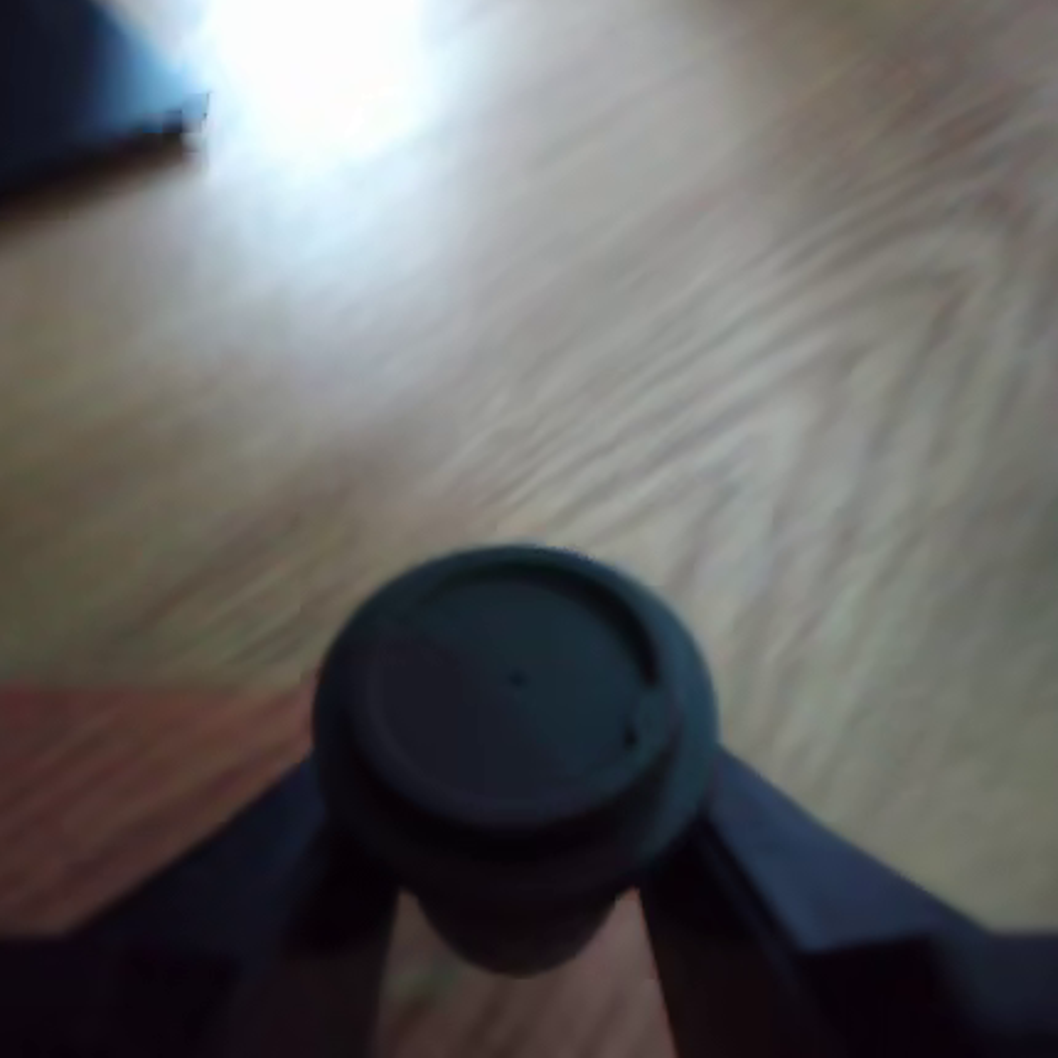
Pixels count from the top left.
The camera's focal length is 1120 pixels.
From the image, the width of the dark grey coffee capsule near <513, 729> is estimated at 3.0 cm.
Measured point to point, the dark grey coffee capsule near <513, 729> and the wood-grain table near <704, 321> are 14.9 cm apart.
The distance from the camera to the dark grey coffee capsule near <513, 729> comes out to 8.7 cm.
